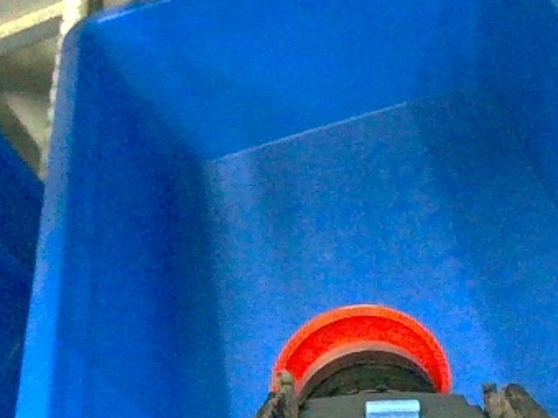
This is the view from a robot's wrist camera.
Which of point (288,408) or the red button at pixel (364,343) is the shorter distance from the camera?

point (288,408)

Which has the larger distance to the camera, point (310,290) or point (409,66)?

point (409,66)

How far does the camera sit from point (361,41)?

55.9 cm

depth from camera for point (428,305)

45.4 cm

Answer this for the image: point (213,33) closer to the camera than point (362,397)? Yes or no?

no

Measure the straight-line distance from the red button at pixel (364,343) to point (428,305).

35.2 cm

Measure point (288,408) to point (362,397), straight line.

1.3 cm

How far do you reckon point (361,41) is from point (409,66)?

5.1 cm

